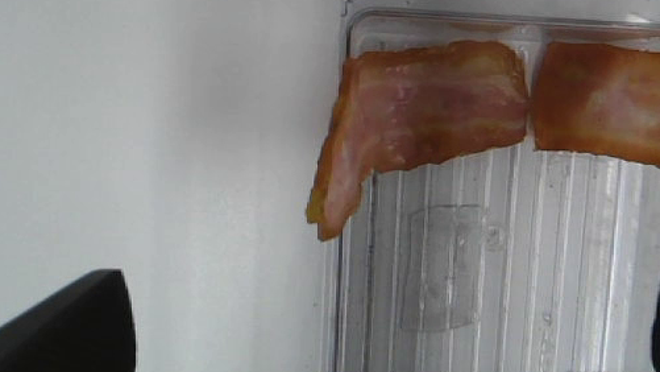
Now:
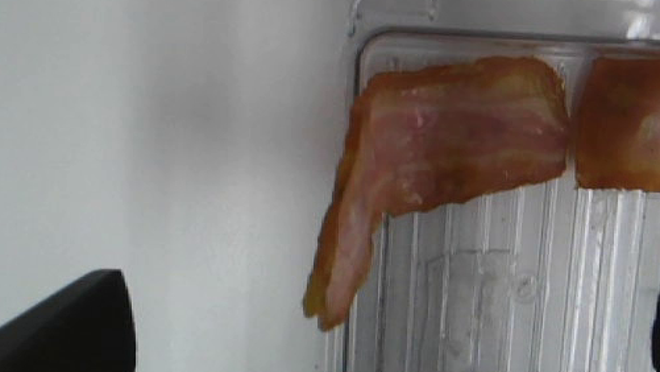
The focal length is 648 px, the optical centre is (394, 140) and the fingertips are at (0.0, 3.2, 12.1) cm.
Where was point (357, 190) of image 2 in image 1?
[348, 133]
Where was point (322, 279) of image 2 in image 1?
[320, 193]
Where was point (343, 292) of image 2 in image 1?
[337, 213]
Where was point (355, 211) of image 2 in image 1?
[346, 150]
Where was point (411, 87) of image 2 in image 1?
[395, 65]
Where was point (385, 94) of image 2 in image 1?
[372, 69]
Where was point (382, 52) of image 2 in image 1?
[371, 37]
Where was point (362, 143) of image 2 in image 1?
[351, 93]
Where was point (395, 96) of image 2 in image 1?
[381, 72]
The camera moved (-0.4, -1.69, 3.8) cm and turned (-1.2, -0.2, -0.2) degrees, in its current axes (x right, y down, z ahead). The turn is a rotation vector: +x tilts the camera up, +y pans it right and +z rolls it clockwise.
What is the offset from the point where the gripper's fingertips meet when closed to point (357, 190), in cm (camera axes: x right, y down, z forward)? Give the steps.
Match in image 1: (348, 133)
Lens distortion: small
Without the rotation = (348, 133) rotated by (1.2, 0.2, 0.2) degrees = (350, 119)
Disparity in y = 119 - 190 = -71 px
Pixels from centre = 119 - 140 = -21 px
Depth = (focal length * move down - pixels from centre * move ahead) / disparity = (648 * (-1.69) - (-21) * 3.8) / (-71) = (-1095.12 - (-79.8)) / (-71) = -1015.32 / (-71) = 14.3 cm
Right of the camera = (x - centre x) * depth / focal length = (357 - 394) * 14.3 / 648 = -0.8 cm
Down from the camera = (y - centre y) * depth / focal length = (190 - 140) * 14.3 / 648 = 1.1 cm
From the fingertips = (right, down, depth) - fingertips = (-0.8, 1.1, 14.3) - (0.0, 3.2, 12.1) = (-0.8, -2.1, 2.2) cm
Would closing now pinch that exact spot? no
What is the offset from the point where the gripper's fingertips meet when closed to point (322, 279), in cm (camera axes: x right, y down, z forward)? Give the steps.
Match in image 1: (320, 193)
Lens distortion: small
Without the rotation = (320, 193) rotated by (1.2, 0.2, 0.2) degrees = (322, 179)
Disparity in y = 179 - 279 = -100 px
Pixels from centre = 179 - 140 = 39 px
Depth = (focal length * move down - pixels from centre * move ahead) / disparity = (648 * (-1.69) - 39 * 3.8) / (-100) = (-1095.12 - 148.2) / (-100) = -1243.32 / (-100) = 12.4 cm
Right of the camera = (x - centre x) * depth / focal length = (322 - 394) * 12.4 / 648 = -1.4 cm
Down from the camera = (y - centre y) * depth / focal length = (279 - 140) * 12.4 / 648 = 2.7 cm
From the fingertips = (right, down, depth) - fingertips = (-1.4, 2.7, 12.4) - (0.0, 3.2, 12.1) = (-1.4, -0.5, 0.3) cm
Would closing now pinch that exact spot? maybe
